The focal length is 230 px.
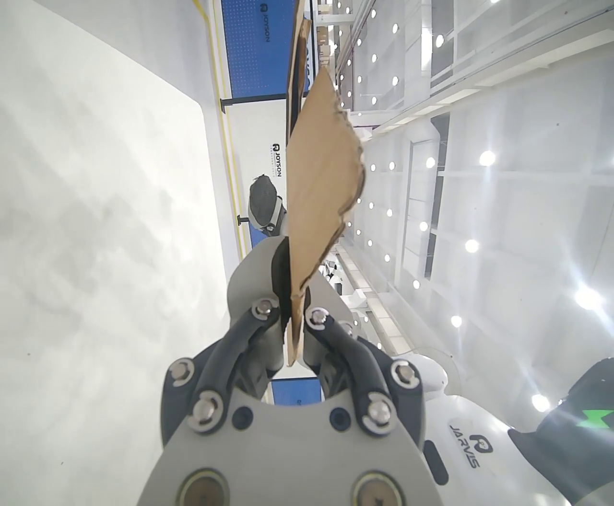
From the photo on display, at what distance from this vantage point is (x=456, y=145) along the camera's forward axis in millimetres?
4345

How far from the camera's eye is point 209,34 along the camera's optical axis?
236.9 centimetres

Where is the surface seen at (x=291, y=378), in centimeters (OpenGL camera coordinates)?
(-2.5, -216.8, -405.1)

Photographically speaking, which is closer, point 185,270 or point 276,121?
point 185,270

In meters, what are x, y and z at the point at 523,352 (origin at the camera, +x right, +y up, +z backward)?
(3.604, -1.498, -3.324)

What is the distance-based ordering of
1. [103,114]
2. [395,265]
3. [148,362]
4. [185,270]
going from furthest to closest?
1. [395,265]
2. [185,270]
3. [148,362]
4. [103,114]

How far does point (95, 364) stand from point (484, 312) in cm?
527.4

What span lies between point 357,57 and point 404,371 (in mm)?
8551

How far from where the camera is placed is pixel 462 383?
423.2cm

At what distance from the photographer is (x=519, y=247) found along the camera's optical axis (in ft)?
11.19

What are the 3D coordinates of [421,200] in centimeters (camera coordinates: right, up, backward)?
(298.7, 133.3, -527.1)

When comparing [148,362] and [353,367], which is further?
[148,362]

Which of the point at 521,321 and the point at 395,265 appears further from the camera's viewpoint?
the point at 395,265

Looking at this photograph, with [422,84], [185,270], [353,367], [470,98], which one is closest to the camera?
[353,367]

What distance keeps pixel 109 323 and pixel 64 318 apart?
0.06 meters

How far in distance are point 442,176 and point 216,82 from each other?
463.3 centimetres

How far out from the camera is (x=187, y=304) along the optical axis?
487 millimetres

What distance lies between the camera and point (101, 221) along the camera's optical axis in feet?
0.88

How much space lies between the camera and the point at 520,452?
32.5 cm

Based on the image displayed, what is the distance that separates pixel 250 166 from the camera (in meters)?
3.01

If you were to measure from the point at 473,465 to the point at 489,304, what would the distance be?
4808 mm

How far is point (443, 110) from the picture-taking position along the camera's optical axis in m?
4.52

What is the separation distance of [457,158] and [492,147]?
0.68 metres
